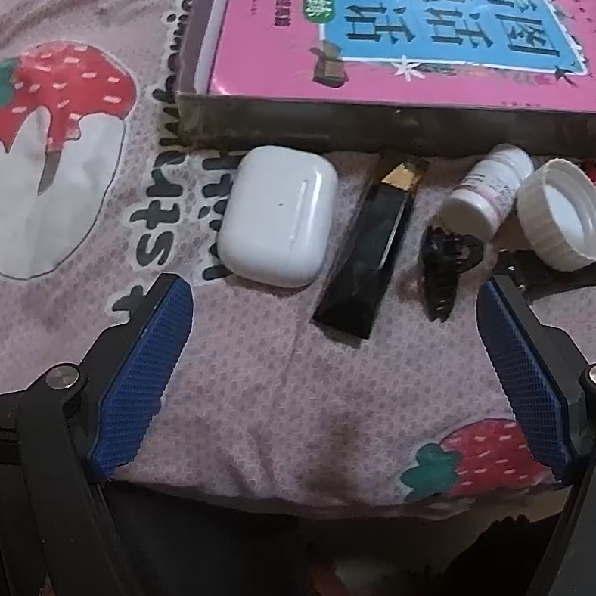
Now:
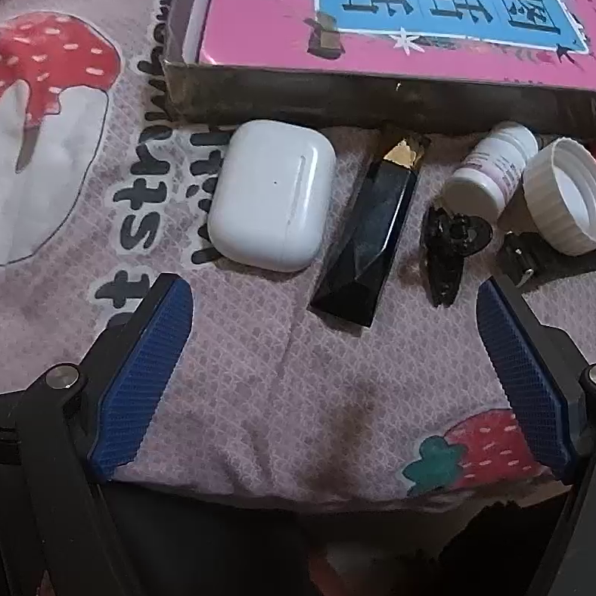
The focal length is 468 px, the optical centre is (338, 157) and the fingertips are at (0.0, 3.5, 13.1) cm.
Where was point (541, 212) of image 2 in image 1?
[533, 231]
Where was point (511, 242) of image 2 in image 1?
[505, 259]
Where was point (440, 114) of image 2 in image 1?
[438, 138]
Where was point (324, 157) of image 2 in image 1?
[326, 180]
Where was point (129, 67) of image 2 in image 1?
[145, 96]
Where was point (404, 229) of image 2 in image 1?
[403, 248]
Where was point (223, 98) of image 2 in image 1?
[232, 125]
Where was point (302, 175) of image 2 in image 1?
[306, 198]
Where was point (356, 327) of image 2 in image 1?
[355, 340]
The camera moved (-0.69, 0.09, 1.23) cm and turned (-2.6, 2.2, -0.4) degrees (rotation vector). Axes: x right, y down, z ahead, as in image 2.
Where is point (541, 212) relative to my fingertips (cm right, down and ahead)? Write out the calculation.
In image 1: (533, 231)
Lens distortion: large, but it mostly cancels out here
Corrected for the turn = (533, 231) rotated by (2.6, -2.2, 0.4) degrees = (511, 210)
Disparity in x = 511 − 541 = -30 px
Pixels from centre = 511 − 338 = 173 px
Depth = (focal length × move right − pixels from centre × move ahead) ÷ disparity = (468 × (-0.69) − 173 × 1.23) ÷ (-30) = (-322.92 − 212.79) ÷ (-30) = -535.71 ÷ (-30) = 17.9 cm
Right of the camera ≈ 8.3 cm
Down from the camera ≈ 2.3 cm
From the fingertips = (right, down, depth) − fingertips = (8.3, 2.3, 17.9) − (0.0, 3.5, 13.1) = (8.3, -1.2, 4.8) cm
Would closing now pinch that exact spot? no
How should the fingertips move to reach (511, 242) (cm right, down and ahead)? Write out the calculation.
In image 1: (505, 259)
Lens distortion: large, but it mostly cancels out here
Corrected for the turn = (505, 259) rotated by (2.6, -2.2, 0.4) degrees = (483, 237)
Disparity in x = 483 − 511 = -28 px
Pixels from centre = 483 − 338 = 145 px
Depth = (focal length × move right − pixels from centre × move ahead) ÷ disparity = (468 × (-0.69) − 145 × 1.23) ÷ (-28) = (-322.92 − 178.35) ÷ (-28) = -501.27 ÷ (-28) = 17.9 cm
Right of the camera ≈ 7.0 cm
Down from the camera ≈ 3.4 cm
From the fingertips = (right, down, depth) − fingertips = (7.0, 3.4, 17.9) − (0.0, 3.5, 13.1) = (7.0, -0.1, 4.8) cm
Would closing now pinch that exact spot? no
